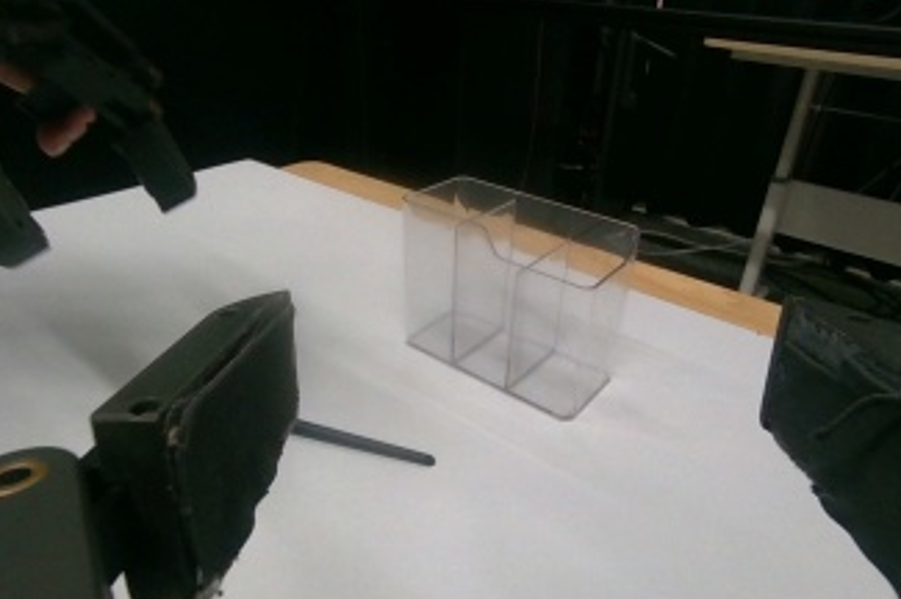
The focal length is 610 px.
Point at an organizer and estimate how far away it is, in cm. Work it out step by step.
Pixel: (494, 317)
Endpoints: (480, 379), (534, 199)
Apparent span = √((534 − 480)² + (379 − 199)²) = 188 px
Physical span ≈ 11.4 cm
Distance from the camera = focal length × physical span / apparent span = 610 × 11.4 / 188 = 37.0 cm
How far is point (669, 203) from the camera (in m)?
2.272
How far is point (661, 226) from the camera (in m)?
2.256
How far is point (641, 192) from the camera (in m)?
2.320
